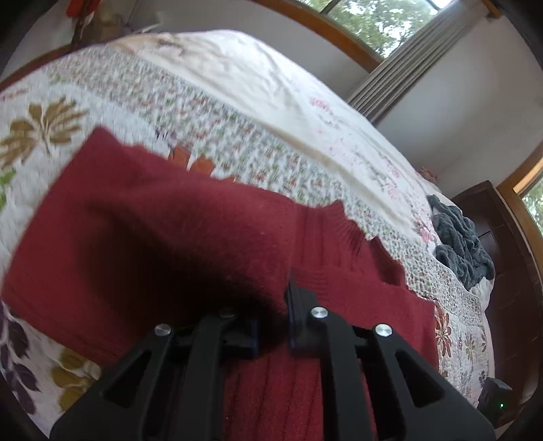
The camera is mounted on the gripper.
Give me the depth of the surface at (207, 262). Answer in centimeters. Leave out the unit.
8.4
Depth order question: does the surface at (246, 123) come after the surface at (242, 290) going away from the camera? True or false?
true
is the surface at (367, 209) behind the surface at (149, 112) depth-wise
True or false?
true
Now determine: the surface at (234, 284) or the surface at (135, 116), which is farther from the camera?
surface at (135, 116)
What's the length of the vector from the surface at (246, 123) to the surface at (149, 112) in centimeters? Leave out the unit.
17.2
